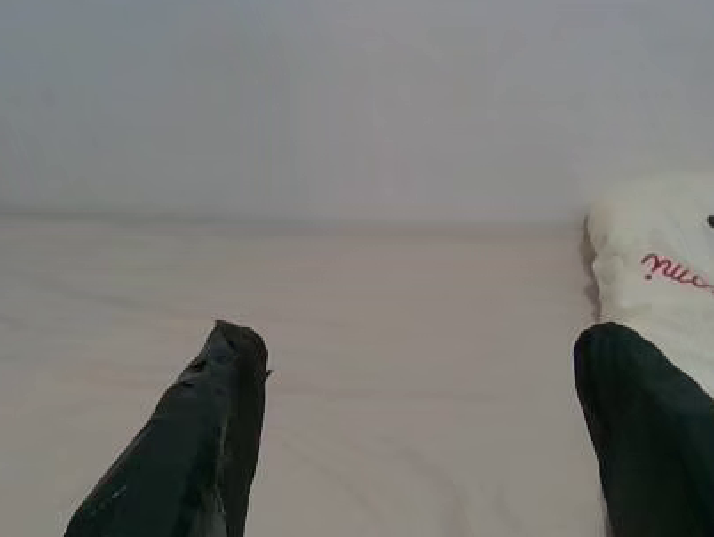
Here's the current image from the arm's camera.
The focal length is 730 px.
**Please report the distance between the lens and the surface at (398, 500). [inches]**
24.2 in

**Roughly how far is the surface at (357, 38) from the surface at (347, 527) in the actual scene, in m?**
0.572 m

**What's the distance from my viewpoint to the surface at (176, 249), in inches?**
38.6 in

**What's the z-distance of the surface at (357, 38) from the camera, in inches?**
34.9 in

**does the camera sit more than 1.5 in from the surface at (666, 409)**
yes

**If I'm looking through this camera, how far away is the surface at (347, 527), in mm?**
595 mm

